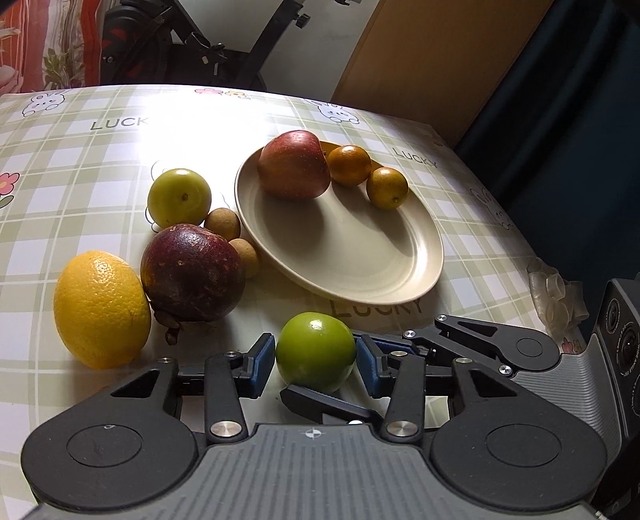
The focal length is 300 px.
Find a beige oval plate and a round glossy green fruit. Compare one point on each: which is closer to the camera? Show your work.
Beige oval plate: at (416, 276), depth: about 25.4 cm
Round glossy green fruit: at (316, 352), depth: about 14.2 cm
Depths: 14.2 < 25.4
Closer: round glossy green fruit
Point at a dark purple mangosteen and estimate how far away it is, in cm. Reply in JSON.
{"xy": [192, 273], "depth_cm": 13.7}
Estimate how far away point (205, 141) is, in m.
0.282
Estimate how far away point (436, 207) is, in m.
0.366
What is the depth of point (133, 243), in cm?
18.9
